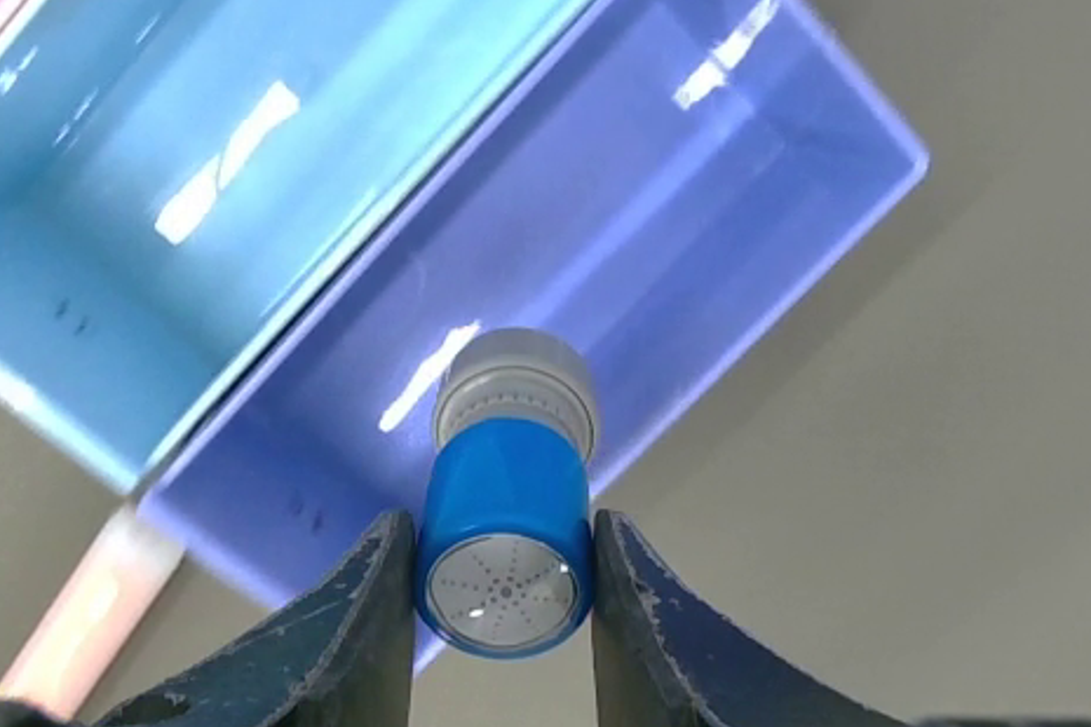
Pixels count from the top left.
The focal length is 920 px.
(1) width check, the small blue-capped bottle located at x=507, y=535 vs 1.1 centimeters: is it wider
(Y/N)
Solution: Y
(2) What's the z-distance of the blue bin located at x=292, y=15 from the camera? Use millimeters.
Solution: 235 millimeters
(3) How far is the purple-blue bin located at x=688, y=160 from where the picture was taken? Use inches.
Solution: 10.0 inches
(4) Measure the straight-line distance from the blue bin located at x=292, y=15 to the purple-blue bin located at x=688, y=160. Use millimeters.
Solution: 111 millimeters
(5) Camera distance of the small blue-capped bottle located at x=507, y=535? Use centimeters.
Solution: 13.6 centimeters
